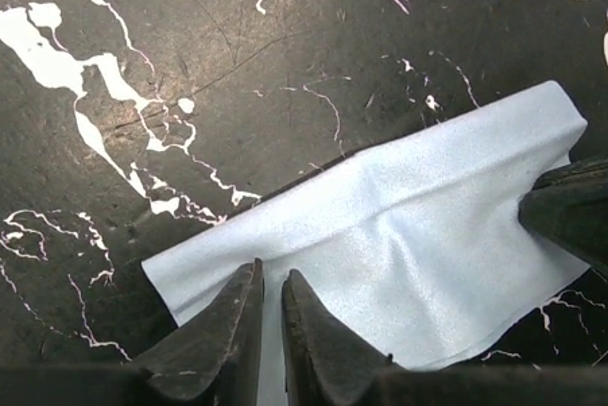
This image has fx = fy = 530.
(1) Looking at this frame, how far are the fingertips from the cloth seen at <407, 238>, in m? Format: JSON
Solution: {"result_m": 0.043}
